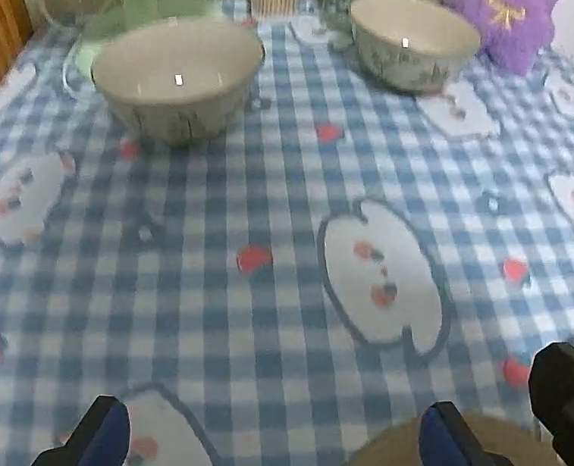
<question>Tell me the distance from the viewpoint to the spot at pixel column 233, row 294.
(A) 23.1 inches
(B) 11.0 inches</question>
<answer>(B)</answer>
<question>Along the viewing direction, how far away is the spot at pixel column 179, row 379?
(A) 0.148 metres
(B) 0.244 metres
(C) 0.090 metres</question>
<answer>(B)</answer>
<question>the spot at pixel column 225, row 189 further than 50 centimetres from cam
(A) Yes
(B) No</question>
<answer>(B)</answer>
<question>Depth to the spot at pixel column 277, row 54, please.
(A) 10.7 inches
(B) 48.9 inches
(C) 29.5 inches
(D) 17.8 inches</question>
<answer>(D)</answer>
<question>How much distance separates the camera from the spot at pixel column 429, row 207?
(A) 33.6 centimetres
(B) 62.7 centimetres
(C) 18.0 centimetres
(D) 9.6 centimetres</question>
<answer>(A)</answer>
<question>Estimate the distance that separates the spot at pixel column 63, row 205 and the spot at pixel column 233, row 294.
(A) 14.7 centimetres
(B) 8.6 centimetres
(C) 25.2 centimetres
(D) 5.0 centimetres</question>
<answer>(A)</answer>
